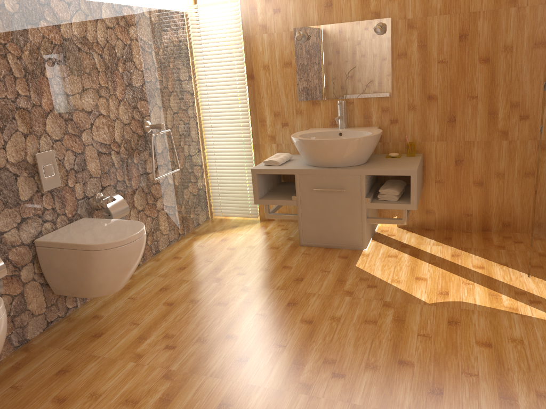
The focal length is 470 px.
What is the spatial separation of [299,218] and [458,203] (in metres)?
1.15

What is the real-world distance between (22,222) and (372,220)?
6.87 ft

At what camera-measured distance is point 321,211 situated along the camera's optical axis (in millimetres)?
3269

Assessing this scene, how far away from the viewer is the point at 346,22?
3.31 m

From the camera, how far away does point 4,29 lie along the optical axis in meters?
2.23

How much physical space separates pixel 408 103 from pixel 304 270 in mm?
1398

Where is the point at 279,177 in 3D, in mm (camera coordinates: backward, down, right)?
(-3807, -221, 54)

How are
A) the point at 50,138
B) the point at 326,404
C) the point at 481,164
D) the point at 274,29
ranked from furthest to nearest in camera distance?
the point at 274,29
the point at 481,164
the point at 50,138
the point at 326,404

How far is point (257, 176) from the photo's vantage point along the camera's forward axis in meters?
3.38

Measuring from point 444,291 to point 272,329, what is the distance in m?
0.99

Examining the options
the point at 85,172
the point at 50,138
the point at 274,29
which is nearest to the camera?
the point at 50,138

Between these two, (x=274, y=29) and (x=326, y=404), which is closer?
(x=326, y=404)

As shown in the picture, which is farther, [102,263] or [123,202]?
[123,202]

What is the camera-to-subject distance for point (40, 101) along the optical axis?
2438mm

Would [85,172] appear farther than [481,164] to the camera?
No

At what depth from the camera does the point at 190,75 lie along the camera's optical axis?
378 cm

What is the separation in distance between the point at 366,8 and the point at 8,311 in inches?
112

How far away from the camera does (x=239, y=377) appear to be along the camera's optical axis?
6.68 feet

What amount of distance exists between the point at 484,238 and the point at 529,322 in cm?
109

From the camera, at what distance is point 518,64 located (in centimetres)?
302

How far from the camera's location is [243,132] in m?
3.85

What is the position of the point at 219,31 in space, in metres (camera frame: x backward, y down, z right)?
(-3.69, -1.35, -0.42)

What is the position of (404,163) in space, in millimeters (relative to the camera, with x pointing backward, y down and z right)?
(-3156, -276, 877)
